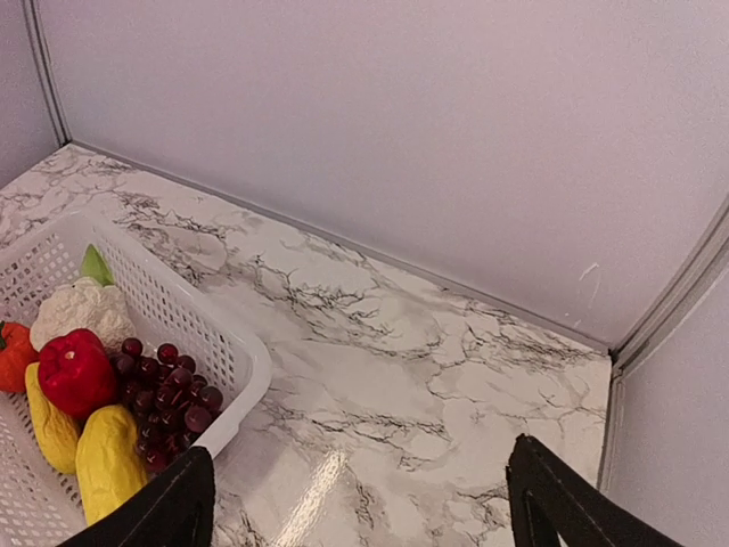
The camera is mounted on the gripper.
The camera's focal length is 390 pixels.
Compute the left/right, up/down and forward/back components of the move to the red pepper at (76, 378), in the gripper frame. Left 22.7 centimeters, down 10.4 centimeters, forward 13.1 centimeters
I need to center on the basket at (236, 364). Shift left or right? Left
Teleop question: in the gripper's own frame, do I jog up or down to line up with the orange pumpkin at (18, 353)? Down
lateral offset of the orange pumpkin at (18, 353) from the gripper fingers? Left 34.8 centimeters
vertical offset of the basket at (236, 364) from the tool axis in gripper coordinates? Down 10.9 centimeters
